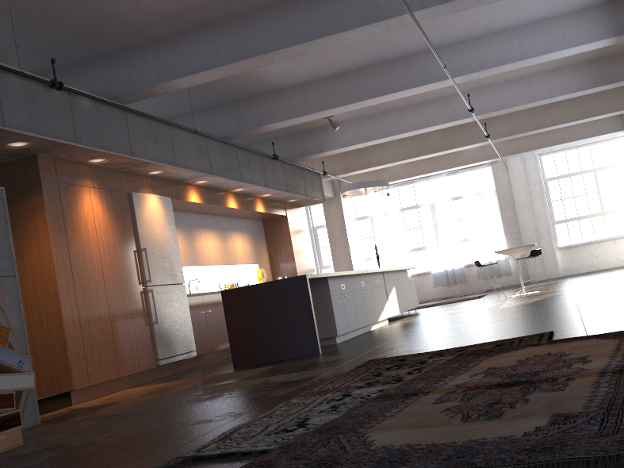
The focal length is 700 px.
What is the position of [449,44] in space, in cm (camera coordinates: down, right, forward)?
(-278, 202, 1021)

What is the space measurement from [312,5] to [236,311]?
3.70 meters

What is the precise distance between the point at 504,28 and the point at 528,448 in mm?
8691

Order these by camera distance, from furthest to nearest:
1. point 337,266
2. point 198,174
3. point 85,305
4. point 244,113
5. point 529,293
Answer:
point 337,266 → point 529,293 → point 244,113 → point 198,174 → point 85,305

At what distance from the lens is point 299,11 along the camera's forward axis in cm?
793

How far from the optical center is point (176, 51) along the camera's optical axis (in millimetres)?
8432

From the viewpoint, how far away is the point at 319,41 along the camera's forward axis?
7.92m

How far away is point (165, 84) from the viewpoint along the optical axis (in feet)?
28.1

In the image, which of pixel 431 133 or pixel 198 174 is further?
pixel 431 133

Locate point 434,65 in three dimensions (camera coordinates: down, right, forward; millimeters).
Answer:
(-2484, 1799, 10295)

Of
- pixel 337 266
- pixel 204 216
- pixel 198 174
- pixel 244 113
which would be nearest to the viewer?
pixel 198 174

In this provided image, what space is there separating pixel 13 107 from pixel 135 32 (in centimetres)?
184

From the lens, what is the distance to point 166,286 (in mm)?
9585

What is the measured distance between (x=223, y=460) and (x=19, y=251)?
5518 millimetres

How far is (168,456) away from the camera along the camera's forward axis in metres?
3.59

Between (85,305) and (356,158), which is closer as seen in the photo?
(85,305)

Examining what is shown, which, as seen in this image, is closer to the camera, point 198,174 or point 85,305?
point 85,305

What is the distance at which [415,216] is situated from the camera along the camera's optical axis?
22.0 m

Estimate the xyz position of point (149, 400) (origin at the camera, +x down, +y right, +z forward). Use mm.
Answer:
(1551, -1507, 6674)

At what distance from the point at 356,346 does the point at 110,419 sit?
3.47 metres

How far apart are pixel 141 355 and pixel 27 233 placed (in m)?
2.04

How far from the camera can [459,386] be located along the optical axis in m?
3.79

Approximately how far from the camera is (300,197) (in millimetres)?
14159
